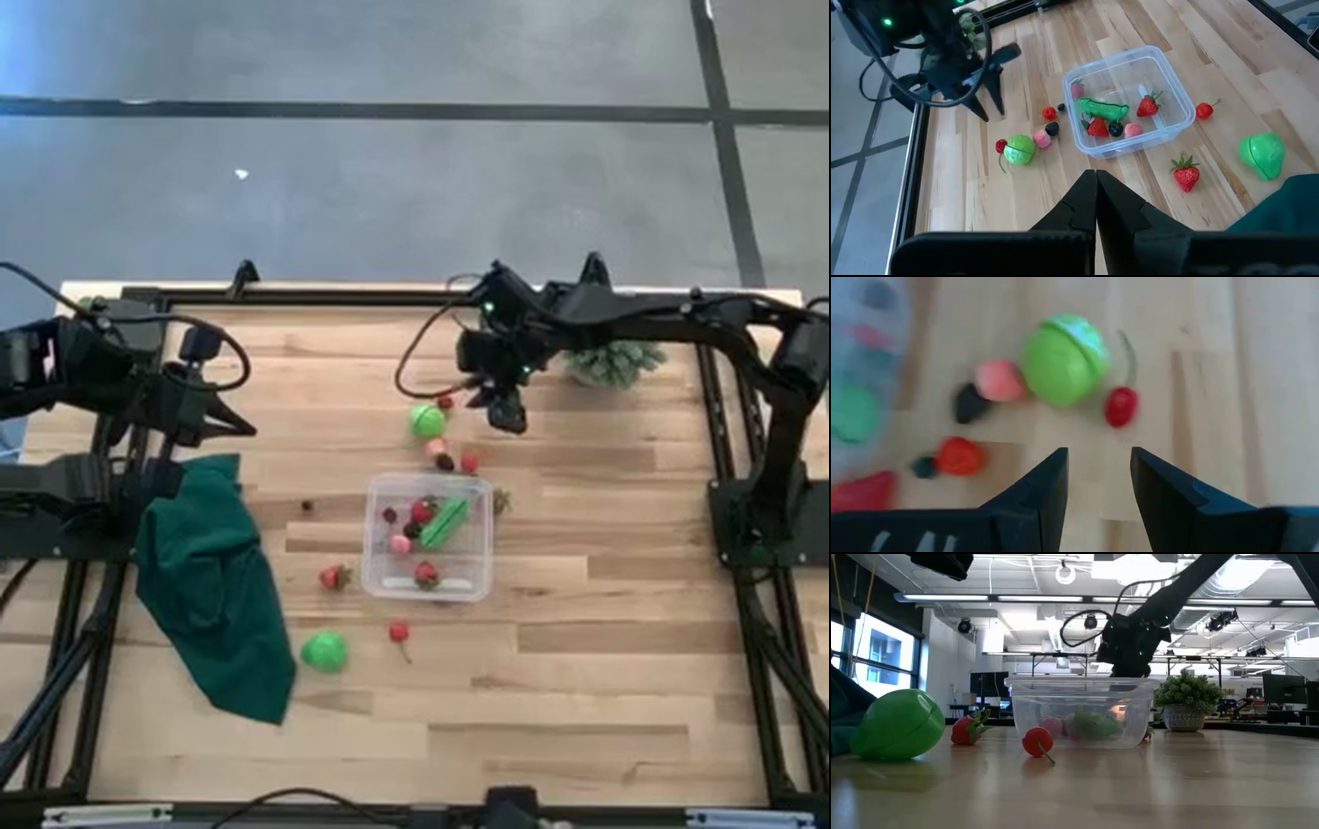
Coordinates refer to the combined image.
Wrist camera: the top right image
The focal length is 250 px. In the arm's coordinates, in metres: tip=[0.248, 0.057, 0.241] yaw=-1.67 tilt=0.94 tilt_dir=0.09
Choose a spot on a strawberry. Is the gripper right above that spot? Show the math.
Strawberry: pixel (1147, 106)
Spot straight below the gripper: (1134, 256)
Error right in the image ~ 0.047 m
Error up in the image ~ 0.215 m
Image right, in the arm's axes = (cos(yaw), sin(yaw)) = (cos(-1.67), sin(-1.67)) = (-0.099, -0.995)
Image up, in the arm's axes = (-sin(yaw), cos(yaw)) = (0.995, -0.099)
Move = error right * image right + error up * image up = 0.047 * (-0.099, -0.995) + 0.215 * (0.995, -0.099) = (0.209, -0.068) m
Target = tip + move = (0.248, 0.057) + (0.209, -0.068) = (0.457, -0.011) m
Length of the move = sqrt(0.209**2 + (-0.068)**2) = 0.220 m
Lined up (within 0.02 m)? 0.220 >= 0.02, so no
